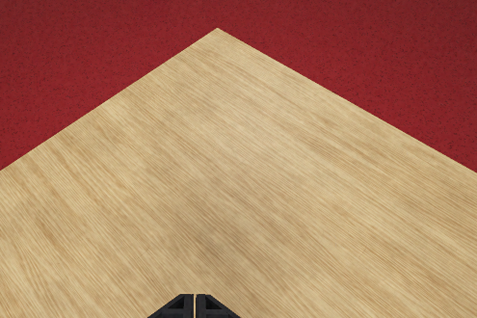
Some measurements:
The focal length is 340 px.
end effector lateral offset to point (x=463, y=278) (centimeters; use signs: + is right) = 31.9
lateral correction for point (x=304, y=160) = right
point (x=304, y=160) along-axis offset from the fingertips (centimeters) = 40.0
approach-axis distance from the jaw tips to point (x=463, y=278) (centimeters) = 27.2
